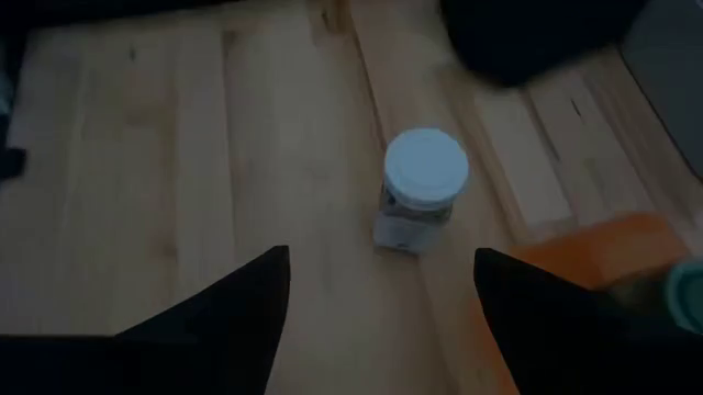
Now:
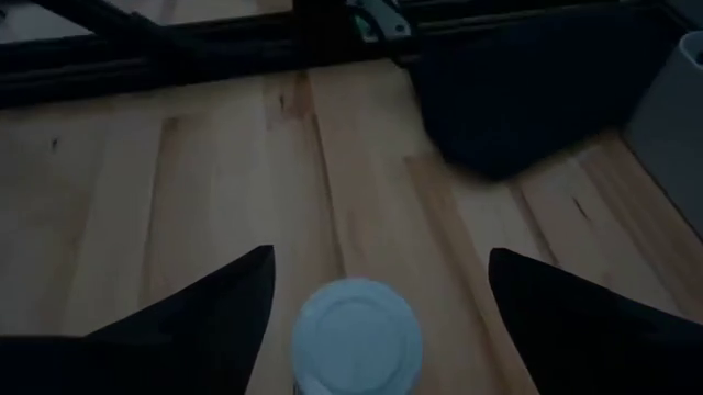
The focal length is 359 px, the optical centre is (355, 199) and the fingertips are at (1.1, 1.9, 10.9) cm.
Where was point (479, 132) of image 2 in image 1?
[498, 43]
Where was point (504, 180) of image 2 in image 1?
[515, 85]
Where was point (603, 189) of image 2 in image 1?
[597, 94]
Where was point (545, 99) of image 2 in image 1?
[556, 13]
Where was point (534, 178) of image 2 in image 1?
[540, 84]
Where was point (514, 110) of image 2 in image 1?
[529, 23]
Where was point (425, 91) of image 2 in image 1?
[453, 7]
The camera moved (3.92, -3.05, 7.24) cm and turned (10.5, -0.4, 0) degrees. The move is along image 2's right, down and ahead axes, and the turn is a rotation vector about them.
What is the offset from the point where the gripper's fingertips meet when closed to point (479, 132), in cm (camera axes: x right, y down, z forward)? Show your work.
In image 1: (498, 43)
Lens distortion: small, but the parallax is too slight for a reliable depth
Estimated depth ≈ 29.1 cm
Right of the camera = (x - centre x) · depth / focal length = (479 - 355) · 29.1 / 359 = 10.1 cm
Down from the camera = (y - centre y) · depth / focal length = (132 - 199) · 29.1 / 359 = -5.4 cm
Offset = (right, down, depth) - fingertips = (10.1, -5.4, 29.1) - (1.1, 1.9, 10.9) = (9.0, -7.3, 18.2) cm
Between the fingers? no
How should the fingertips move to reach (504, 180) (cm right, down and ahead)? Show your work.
In image 1: (515, 85)
Lens distortion: small
Corrected for the turn = (515, 85) rotated by (-10.5, 0.4, 0) degrees = (512, 154)
Shift in y = 154 - 180 = -26 px
Pixels from centre = 154 - 199 = -45 px
Depth = (focal length · move down - pixels from centre · move ahead) / shift = (359 · (-3.05) - (-45) · 7.24) / (-26) = (-1094.95 - (-325.8)) / (-26) = -769.15 / (-26) = 29.6 cm
Right of the camera = (x - centre x) · depth / focal length = (504 - 355) · 29.6 / 359 = 12.3 cm
Down from the camera = (y - centre y) · depth / focal length = (180 - 199) · 29.6 / 359 = -1.6 cm
Offset = (right, down, depth) - fingertips = (12.3, -1.6, 29.6) - (1.1, 1.9, 10.9) = (11.2, -3.5, 18.7) cm
Between the fingers? no
